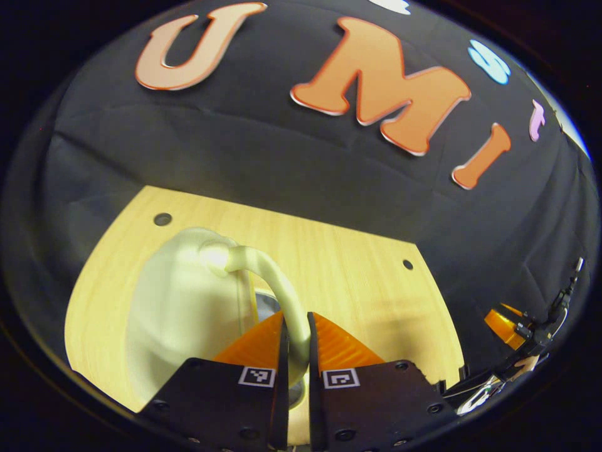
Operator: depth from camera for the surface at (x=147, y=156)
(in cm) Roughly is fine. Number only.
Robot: 43
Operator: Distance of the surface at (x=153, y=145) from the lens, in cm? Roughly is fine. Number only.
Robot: 41
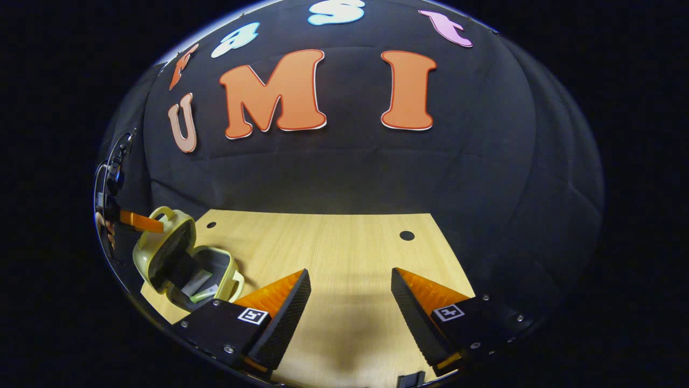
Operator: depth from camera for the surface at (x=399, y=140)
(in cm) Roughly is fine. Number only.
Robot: 48
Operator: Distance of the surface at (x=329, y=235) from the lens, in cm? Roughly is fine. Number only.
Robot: 57
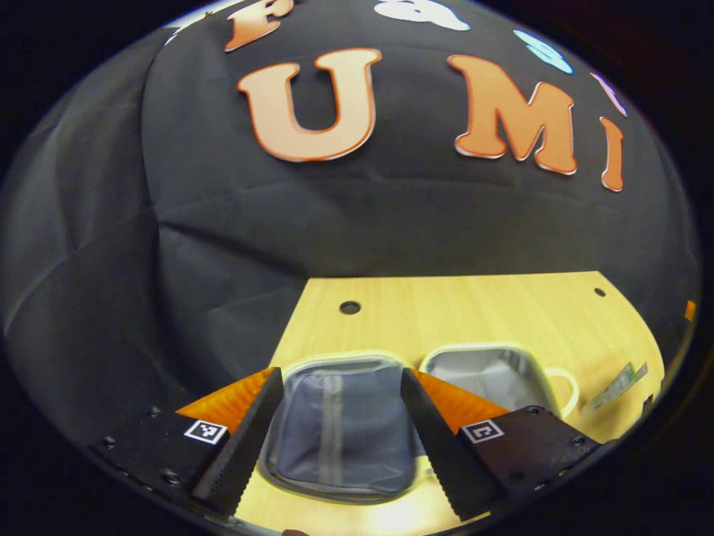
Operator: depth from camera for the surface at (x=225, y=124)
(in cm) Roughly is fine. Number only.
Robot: 39
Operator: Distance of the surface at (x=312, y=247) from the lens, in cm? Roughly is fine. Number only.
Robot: 64
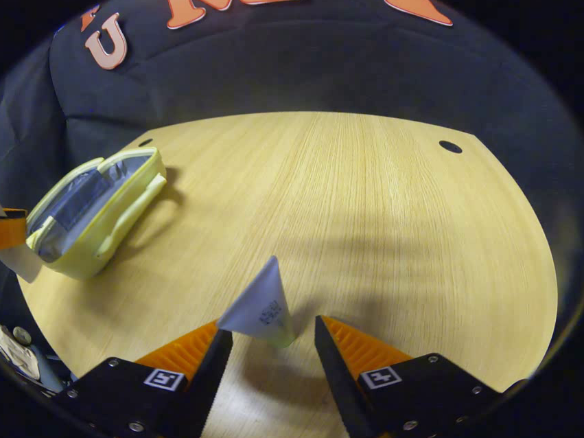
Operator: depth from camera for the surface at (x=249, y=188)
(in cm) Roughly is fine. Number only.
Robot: 31
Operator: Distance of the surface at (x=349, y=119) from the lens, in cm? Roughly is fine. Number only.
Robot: 46
